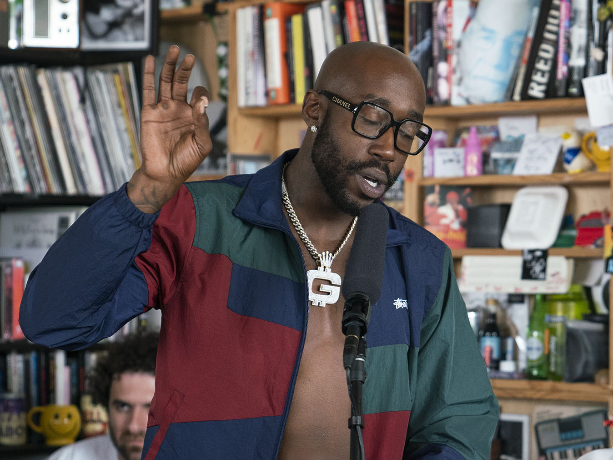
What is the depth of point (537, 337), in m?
3.86
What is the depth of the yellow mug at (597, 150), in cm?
380.9
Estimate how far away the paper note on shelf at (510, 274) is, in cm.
395.1
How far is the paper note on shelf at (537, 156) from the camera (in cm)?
392.6
